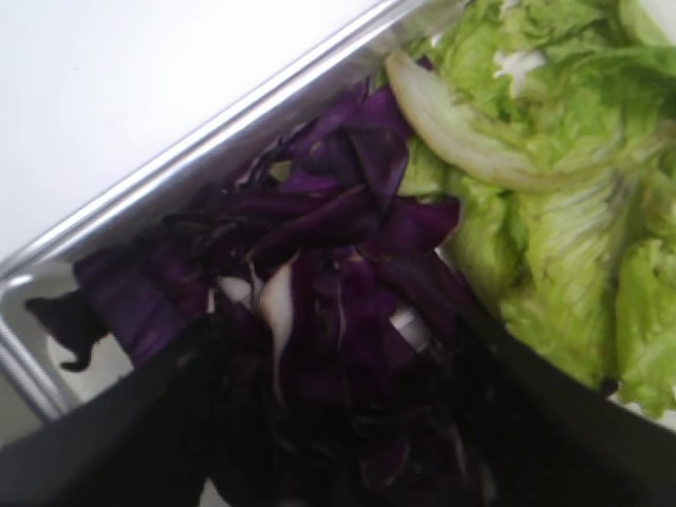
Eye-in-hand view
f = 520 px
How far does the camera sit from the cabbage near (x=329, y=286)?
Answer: 5.4 in.
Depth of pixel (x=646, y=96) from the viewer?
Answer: 5.7 in.
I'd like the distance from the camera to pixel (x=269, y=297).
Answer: 4.9 in.
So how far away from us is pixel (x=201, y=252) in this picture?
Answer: 5.3 in.
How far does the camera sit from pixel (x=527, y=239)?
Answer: 5.5 in.
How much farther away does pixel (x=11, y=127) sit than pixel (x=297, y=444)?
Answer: 1.1 in.
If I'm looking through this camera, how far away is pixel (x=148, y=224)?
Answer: 5.1 in.
